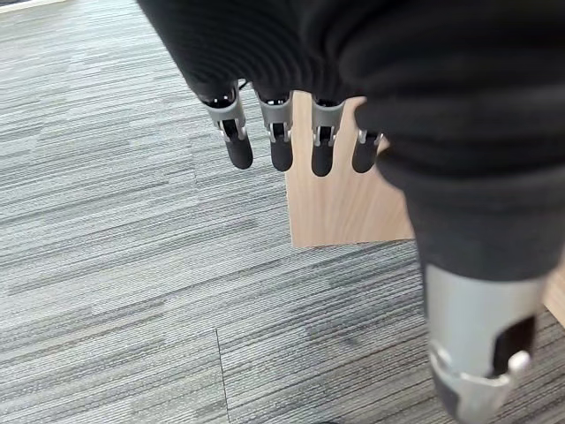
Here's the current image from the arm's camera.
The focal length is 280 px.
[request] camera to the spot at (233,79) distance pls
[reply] 8.3 centimeters
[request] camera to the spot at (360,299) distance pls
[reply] 43.7 centimeters
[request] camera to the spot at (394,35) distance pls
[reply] 4.9 centimeters
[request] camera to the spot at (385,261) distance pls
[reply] 47.3 centimeters
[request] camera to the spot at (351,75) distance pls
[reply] 6.1 centimeters
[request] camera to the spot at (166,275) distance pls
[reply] 47.6 centimeters
